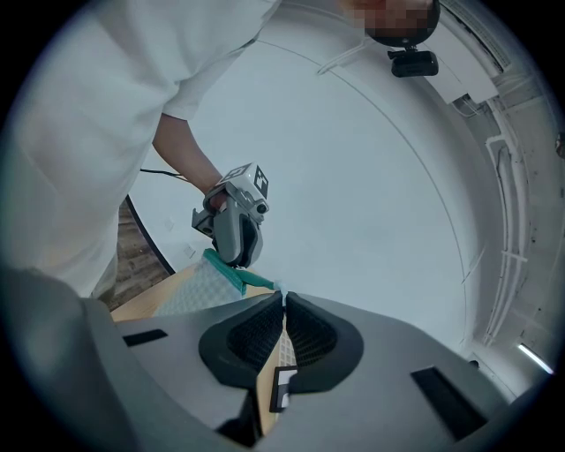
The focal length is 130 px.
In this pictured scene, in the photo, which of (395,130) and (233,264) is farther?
(395,130)

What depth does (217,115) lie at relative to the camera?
0.737 m

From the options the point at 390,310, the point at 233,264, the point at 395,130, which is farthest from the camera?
the point at 390,310

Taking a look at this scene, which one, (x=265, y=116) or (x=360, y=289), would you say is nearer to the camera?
(x=265, y=116)

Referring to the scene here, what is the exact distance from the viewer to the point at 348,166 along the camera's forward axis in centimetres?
74.2

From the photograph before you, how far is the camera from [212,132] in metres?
0.757

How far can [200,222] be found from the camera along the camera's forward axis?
21.9 centimetres

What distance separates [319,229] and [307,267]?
256mm

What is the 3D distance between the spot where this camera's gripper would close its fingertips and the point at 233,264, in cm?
7.5

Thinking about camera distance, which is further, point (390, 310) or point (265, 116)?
point (390, 310)

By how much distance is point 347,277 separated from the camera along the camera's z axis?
2.713ft

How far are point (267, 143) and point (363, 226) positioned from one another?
2.637 ft

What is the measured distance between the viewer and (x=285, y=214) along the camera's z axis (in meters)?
0.803

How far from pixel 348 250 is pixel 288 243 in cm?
39.0

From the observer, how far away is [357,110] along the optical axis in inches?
26.93

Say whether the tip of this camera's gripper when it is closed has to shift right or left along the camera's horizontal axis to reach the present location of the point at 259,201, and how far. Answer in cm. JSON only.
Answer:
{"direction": "left", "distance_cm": 4.1}

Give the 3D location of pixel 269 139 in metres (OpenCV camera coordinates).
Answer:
(-0.096, -0.544, 0.752)

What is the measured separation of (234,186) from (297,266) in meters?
0.723

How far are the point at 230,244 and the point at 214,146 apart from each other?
3.073ft

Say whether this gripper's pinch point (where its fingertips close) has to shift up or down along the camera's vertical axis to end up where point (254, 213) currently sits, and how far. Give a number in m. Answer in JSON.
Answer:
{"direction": "up", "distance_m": 0.077}

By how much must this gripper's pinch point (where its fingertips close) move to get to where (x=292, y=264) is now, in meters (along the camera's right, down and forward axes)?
(0.056, 0.193, 0.732)

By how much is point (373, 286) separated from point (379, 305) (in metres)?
0.210

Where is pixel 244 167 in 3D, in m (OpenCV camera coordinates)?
(-0.077, -0.111, 0.233)

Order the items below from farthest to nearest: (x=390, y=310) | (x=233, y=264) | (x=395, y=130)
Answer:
(x=390, y=310), (x=395, y=130), (x=233, y=264)

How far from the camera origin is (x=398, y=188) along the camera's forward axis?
732 millimetres

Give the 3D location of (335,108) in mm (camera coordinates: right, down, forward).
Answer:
(337, -798, 695)

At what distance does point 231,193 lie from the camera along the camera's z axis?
0.667 ft
